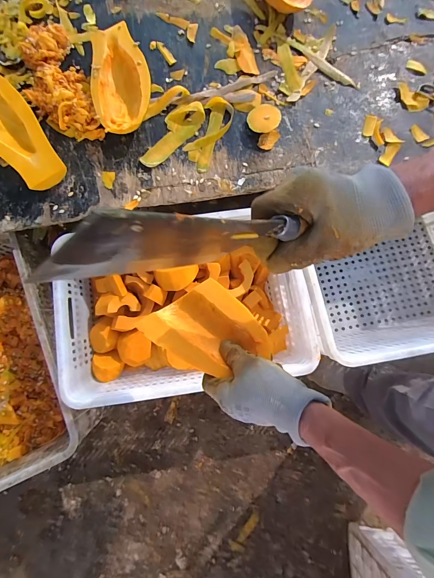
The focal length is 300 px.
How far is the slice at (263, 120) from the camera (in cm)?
69.9
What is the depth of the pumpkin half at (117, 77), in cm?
69.3
